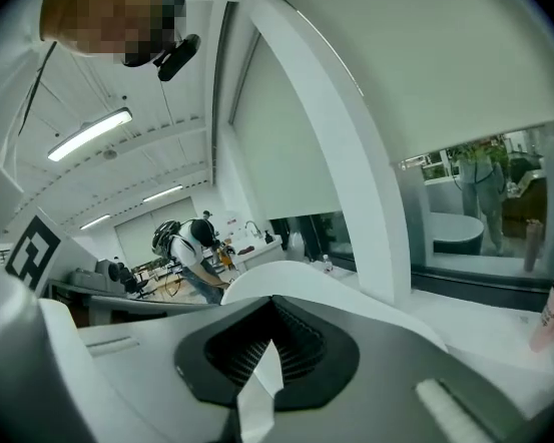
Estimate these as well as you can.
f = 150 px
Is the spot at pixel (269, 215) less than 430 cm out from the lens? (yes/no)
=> yes
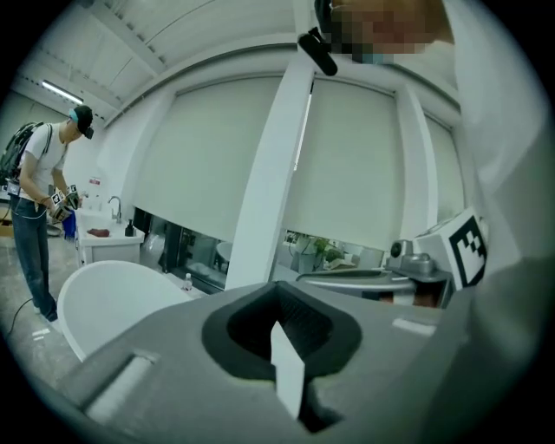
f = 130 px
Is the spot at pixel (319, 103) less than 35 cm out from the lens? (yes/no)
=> no
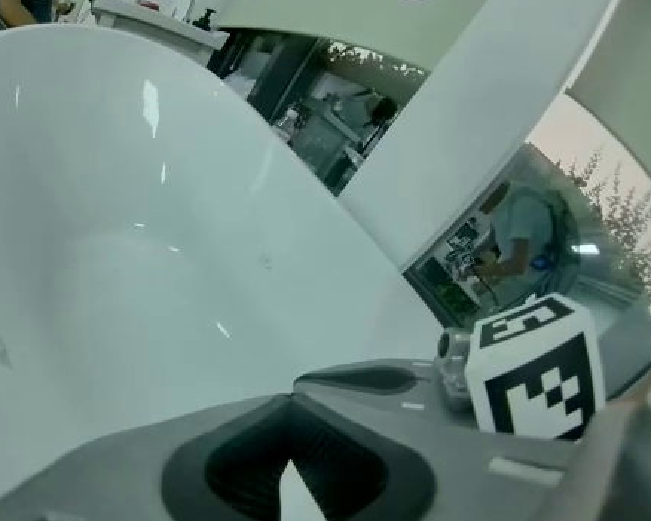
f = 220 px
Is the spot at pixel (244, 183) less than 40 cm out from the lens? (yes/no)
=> no
